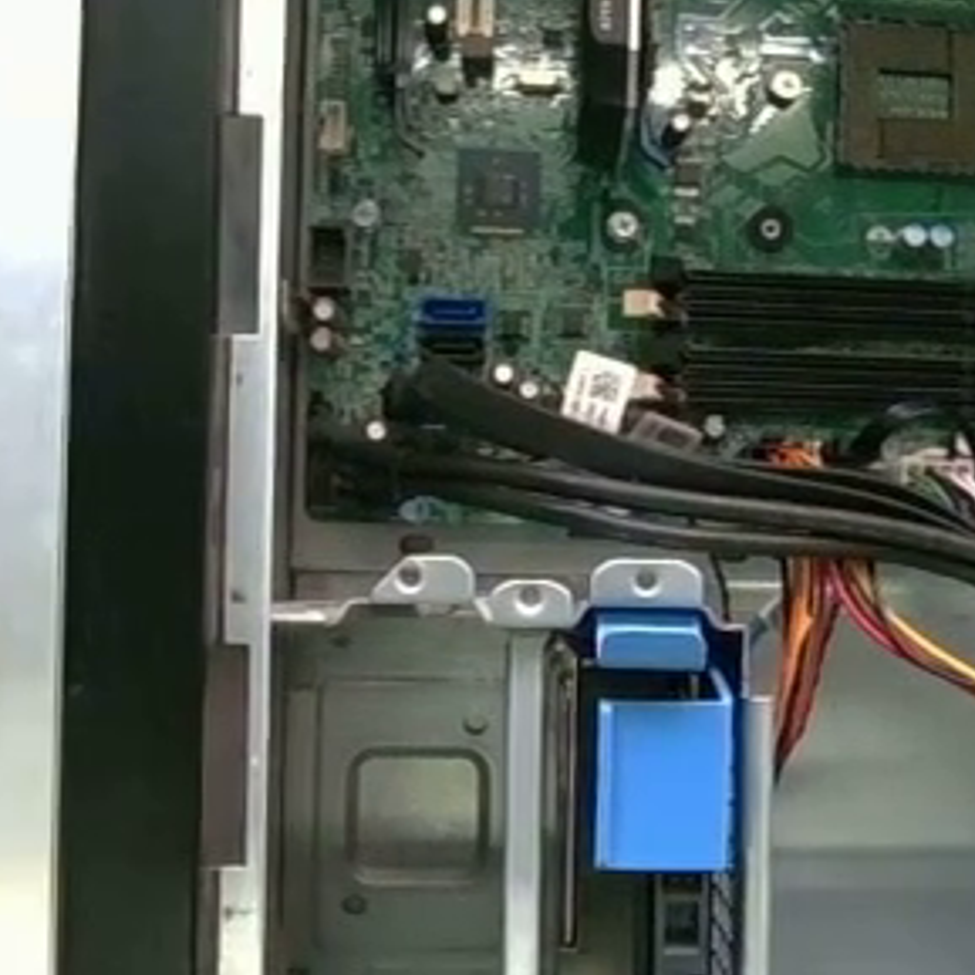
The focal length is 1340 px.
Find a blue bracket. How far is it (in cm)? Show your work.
Location: (666, 754)
Edges: (666, 612), (666, 872)
Apparent span = 872 - 612 = 260 px
Physical span ~ 4.0 cm
Depth = focal length * physical span / apparent span = 1340 * 4.0 / 260 = 20.6 cm
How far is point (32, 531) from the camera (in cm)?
34.5
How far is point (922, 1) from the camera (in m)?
0.35
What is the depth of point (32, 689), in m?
0.34
